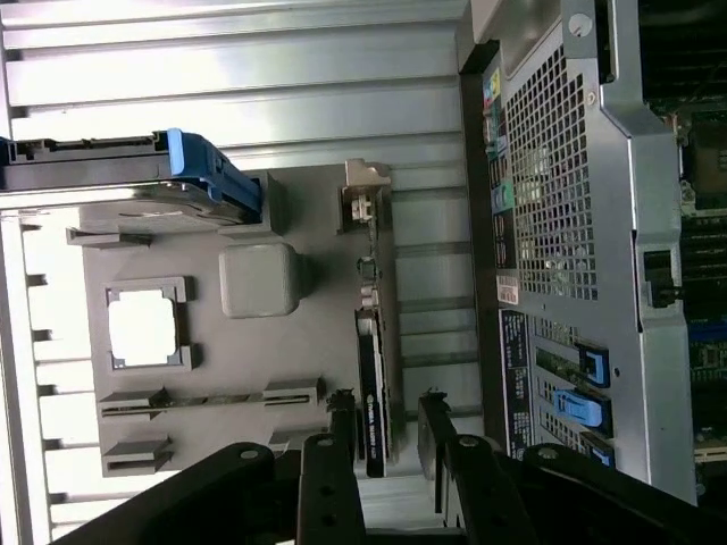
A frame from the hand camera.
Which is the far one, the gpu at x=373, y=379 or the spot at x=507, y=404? the spot at x=507, y=404
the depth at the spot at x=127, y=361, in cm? roughly 29.7 centimetres
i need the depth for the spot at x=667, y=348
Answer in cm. roughly 15.4 centimetres
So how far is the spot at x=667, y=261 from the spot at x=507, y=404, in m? roughly 0.179 metres
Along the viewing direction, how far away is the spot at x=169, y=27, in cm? roughly 31.6 centimetres
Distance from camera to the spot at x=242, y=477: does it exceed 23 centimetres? no
